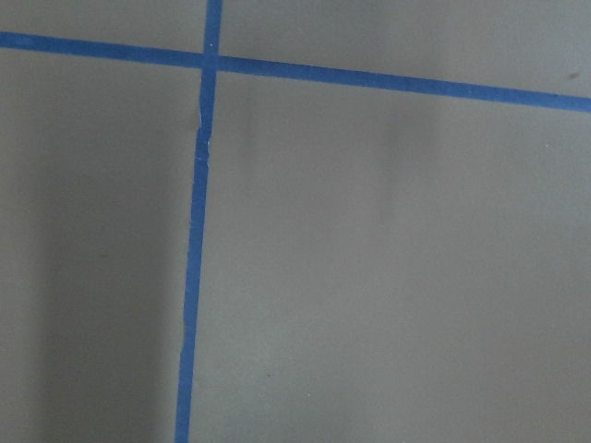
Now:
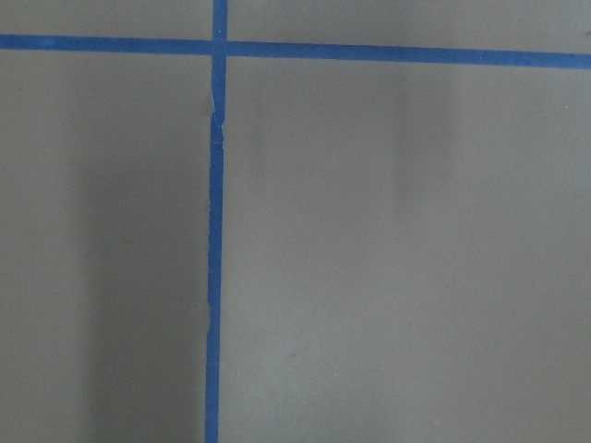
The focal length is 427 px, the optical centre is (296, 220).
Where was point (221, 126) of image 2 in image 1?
[207, 142]
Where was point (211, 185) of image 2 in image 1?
[194, 201]
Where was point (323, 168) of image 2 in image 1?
[309, 191]
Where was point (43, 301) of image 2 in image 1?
[8, 313]
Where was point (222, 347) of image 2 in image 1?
[196, 366]
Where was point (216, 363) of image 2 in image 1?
[189, 381]
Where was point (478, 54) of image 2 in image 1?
[467, 88]
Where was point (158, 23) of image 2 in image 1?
[146, 31]
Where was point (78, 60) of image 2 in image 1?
[57, 63]
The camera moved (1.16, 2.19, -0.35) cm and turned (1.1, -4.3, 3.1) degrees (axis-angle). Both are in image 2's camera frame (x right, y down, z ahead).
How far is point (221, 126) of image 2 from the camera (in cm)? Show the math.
In image 1: (207, 142)
Lens distortion: small
With the camera's turn undone = (207, 142) rotated by (-1.1, 4.3, -3.1) degrees = (236, 155)
Parallax in y = 155 - 126 = 29 px
Pixels from centre = 155 - 220 = -65 px
Depth = (focal length * move down - pixels from centre * move ahead) / parallax = (427 * 2.19 - (-65) * (-0.35)) / 29 = (935.13 - 22.75) / 29 = 912.38 / 29 = 31.5 cm
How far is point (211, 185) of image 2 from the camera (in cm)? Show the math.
In image 1: (194, 201)
Lens distortion: small
With the camera's turn undone = (194, 201) rotated by (-1.1, 4.3, -3.1) degrees = (227, 214)
Parallax in y = 214 - 185 = 29 px
Pixels from centre = 214 - 220 = -6 px
Depth = (focal length * move down - pixels from centre * move ahead) / parallax = (427 * 2.19 - (-6) * (-0.35)) / 29 = (935.13 - 2.1) / 29 = 933.03 / 29 = 32.2 cm
